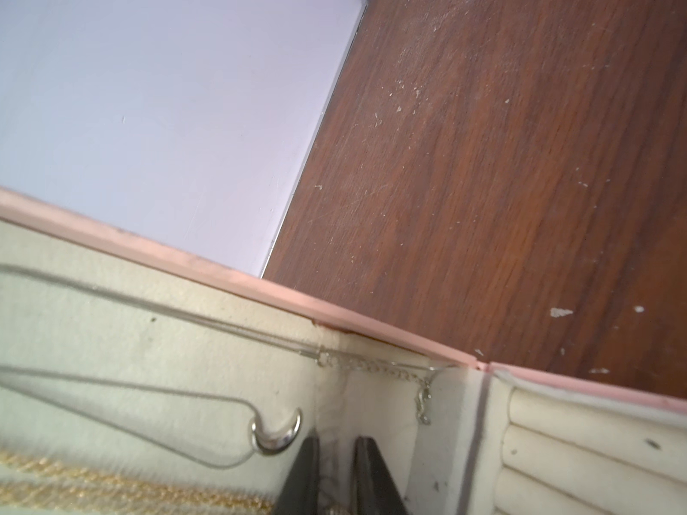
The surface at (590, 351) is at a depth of 5 inches.
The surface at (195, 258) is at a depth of 3 inches.
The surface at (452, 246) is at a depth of 8 inches.
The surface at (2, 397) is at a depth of 2 inches.
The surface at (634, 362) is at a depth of 5 inches.
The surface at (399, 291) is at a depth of 9 inches.
